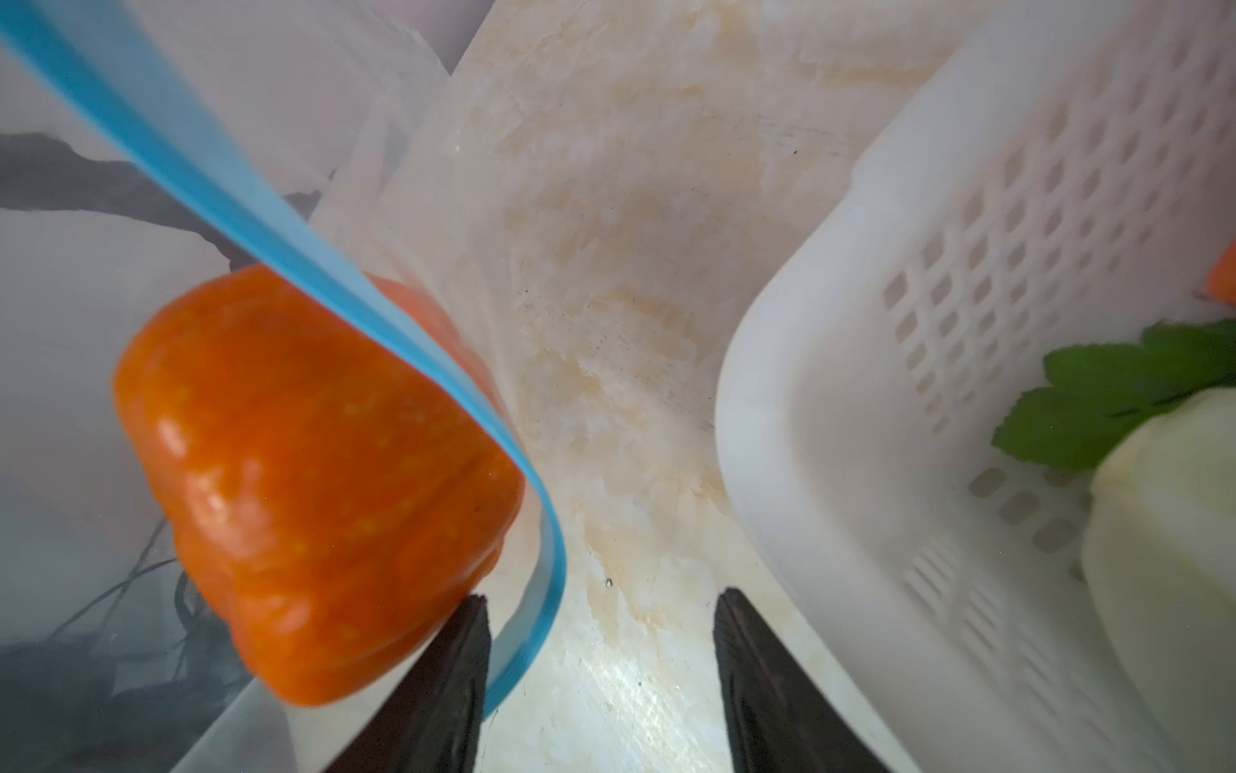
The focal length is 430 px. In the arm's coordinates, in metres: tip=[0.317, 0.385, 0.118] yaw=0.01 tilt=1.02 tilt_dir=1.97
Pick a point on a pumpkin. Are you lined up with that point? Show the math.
Pumpkin: pixel (314, 467)
Where the gripper would land if lowered vertically: (728, 602)
Gap right in the image ~ -0.021 m
Gap up in the image ~ 0.021 m
Image right, in the arm's axes = (cos(yaw), sin(yaw)) = (cos(0.01), sin(0.01)) = (1.000, 0.010)
Image up, in the arm's axes = (-sin(yaw), cos(yaw)) = (-0.010, 1.000)
Move = gap right * image right + gap up * image up = -0.021 * (1.000, 0.010) + 0.021 * (-0.010, 1.000) = (-0.021, 0.021) m
Target = tip + move = (0.317, 0.385) + (-0.021, 0.021) = (0.296, 0.406) m
Distance to move = sqrt((-0.021)**2 + 0.021**2) = 0.030 m
Lined up (within 0.02 m)? 0.030 >= 0.02, so no
